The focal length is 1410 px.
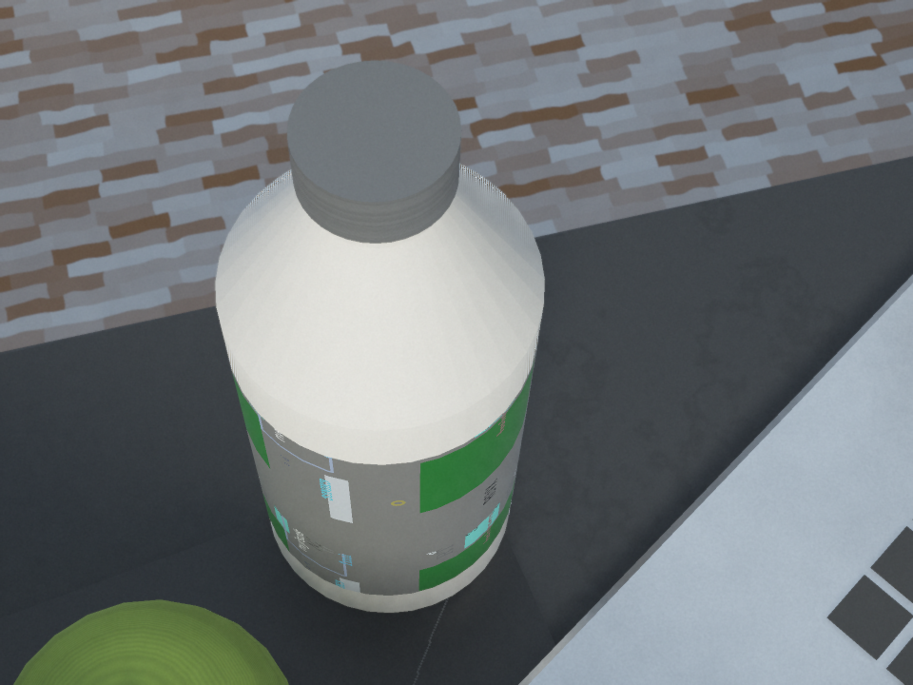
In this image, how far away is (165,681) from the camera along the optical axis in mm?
302

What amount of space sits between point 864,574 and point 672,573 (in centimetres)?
5.1

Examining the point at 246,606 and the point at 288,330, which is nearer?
the point at 288,330

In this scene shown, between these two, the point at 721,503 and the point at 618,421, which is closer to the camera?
the point at 721,503

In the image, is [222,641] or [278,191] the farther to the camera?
[222,641]

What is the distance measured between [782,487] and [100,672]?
0.609 ft

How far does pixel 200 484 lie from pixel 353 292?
0.153 metres

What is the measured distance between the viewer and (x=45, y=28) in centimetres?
128.0

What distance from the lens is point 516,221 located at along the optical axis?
0.287m

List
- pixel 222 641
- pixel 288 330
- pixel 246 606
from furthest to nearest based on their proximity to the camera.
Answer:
pixel 246 606
pixel 222 641
pixel 288 330

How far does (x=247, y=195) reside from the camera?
120.1cm

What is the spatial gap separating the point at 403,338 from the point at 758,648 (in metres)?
0.154

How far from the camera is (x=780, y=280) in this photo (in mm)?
428

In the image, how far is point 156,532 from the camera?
38.5 centimetres

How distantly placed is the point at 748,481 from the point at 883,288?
0.086 meters

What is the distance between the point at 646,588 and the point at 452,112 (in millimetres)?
169

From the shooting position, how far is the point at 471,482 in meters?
0.312

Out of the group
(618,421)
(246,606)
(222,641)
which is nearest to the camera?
(222,641)

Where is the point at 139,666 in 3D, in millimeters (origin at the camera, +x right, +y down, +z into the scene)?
(-68, 70, 303)

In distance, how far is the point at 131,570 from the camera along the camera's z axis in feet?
1.242

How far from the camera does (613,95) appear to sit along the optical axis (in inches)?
49.65

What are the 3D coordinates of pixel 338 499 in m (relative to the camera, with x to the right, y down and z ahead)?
(-0.026, 0.034, 0.307)

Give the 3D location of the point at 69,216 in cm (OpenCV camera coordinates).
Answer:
(-32.6, -10.6, 118.6)
